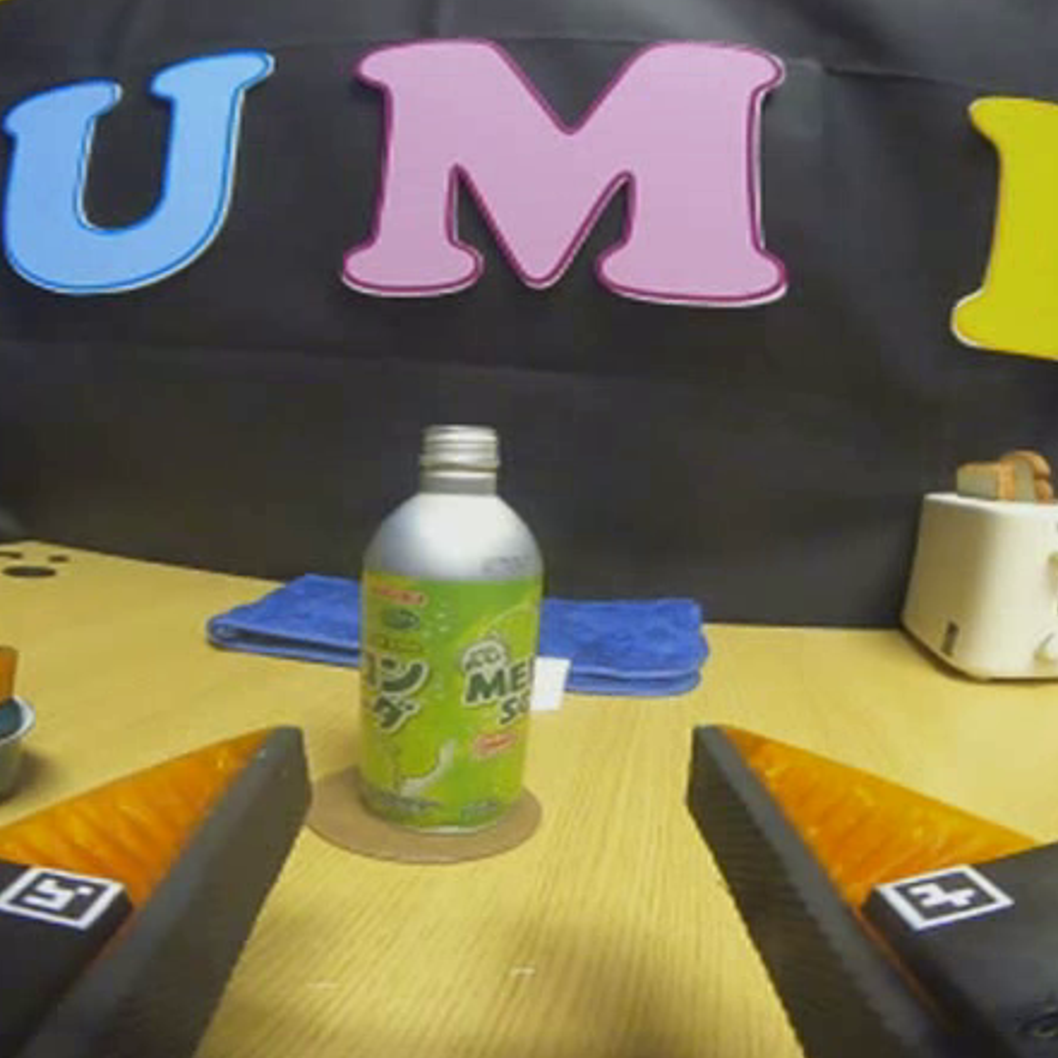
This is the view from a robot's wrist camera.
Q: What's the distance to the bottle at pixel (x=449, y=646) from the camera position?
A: Close to 25 centimetres.
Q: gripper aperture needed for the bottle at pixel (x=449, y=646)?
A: Probably around 6 centimetres.
